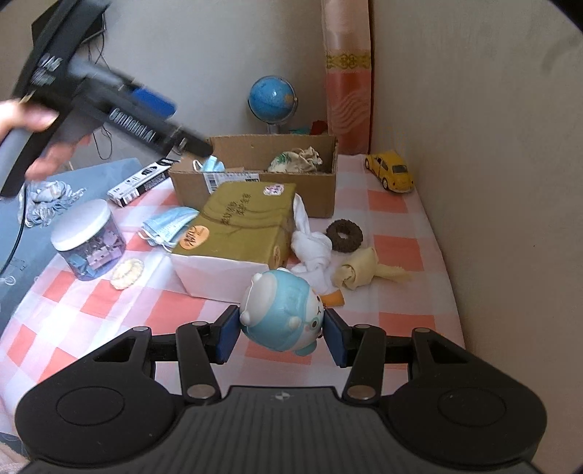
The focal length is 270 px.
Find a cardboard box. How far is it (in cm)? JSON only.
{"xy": [254, 154], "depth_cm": 43.7}
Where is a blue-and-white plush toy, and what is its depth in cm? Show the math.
Position in the image: (282, 311)
Endpoints: (244, 296), (321, 325)
Span in pixels = √((321 - 244)² + (325 - 296)²) = 82 px
Physical span ≈ 4.1 cm
Depth = focal length · physical span / span in pixels = 270 · 4.1 / 82 = 13.5 cm
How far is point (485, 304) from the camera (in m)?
0.182
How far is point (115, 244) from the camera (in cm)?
31.4
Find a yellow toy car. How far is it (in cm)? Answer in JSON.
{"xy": [387, 167], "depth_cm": 38.3}
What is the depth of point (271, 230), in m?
0.238
